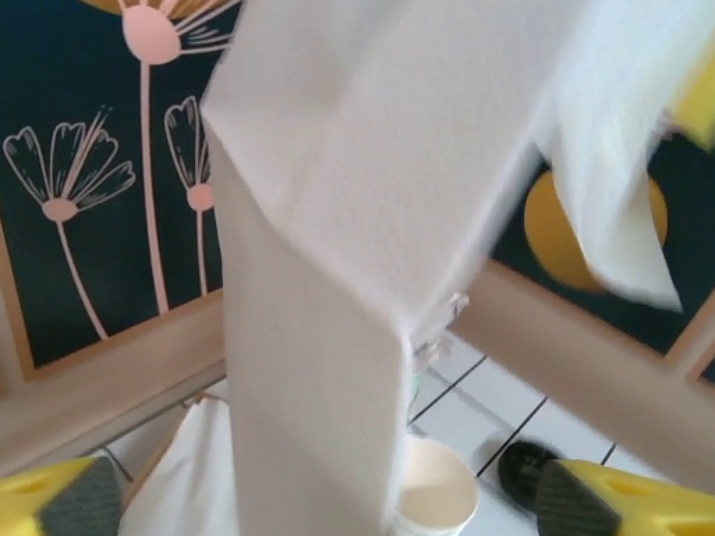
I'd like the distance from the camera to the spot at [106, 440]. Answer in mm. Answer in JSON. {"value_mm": 588}
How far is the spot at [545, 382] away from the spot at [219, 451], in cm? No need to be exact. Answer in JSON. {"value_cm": 50}
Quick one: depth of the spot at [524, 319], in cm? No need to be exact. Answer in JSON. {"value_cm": 84}
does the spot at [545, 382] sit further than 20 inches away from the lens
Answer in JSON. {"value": true}
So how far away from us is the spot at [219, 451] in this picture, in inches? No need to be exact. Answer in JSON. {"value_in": 21}
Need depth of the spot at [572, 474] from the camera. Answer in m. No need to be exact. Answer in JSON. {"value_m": 0.08}
